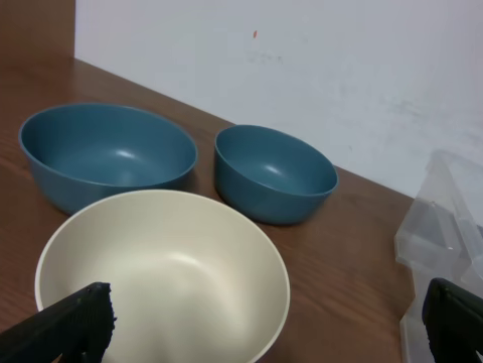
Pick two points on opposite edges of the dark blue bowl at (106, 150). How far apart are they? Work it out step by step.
True size ≈ 16.0 cm
Edges: (30, 167), (184, 132)
Size in pixels = sqrt((184 - 30)^2 + (167 - 132)^2) = 158 px
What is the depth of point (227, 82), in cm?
59.5
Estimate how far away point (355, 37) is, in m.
0.509
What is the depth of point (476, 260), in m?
0.232
